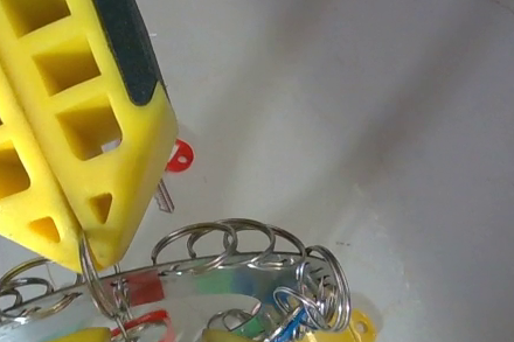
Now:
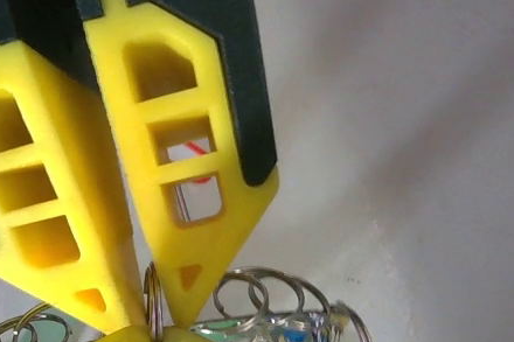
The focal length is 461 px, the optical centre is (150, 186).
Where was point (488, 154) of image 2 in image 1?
[458, 108]
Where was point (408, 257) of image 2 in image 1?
[394, 214]
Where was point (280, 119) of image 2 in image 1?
[251, 102]
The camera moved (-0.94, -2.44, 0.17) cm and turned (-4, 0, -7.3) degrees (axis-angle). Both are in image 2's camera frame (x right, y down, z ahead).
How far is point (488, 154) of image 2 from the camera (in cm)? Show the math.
In image 1: (458, 108)
Lens distortion: small
Without the rotation = (458, 108) rotated by (4, 0, 7.3) degrees = (471, 115)
Shift in y = 115 - 154 = -39 px
Pixels from centre = 115 - 186 = -71 px
Depth = (focal length * move down - pixels from centre * move ahead) / shift = (461 * (-2.44) - (-71) * 0.17) / (-39) = (-1124.84 - (-12.07)) / (-39) = -1112.77 / (-39) = 28.5 cm
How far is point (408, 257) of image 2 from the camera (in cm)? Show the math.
In image 1: (394, 214)
Lens distortion: small
Without the rotation = (394, 214) rotated by (4, 0, 7.3) degrees = (390, 213)
Shift in y = 213 - 257 = -44 px
Pixels from centre = 213 - 186 = 27 px
Depth = (focal length * move down - pixels from centre * move ahead) / shift = (461 * (-2.44) - 27 * 0.17) / (-44) = (-1124.84 - 4.59) / (-44) = -1129.43 / (-44) = 25.7 cm
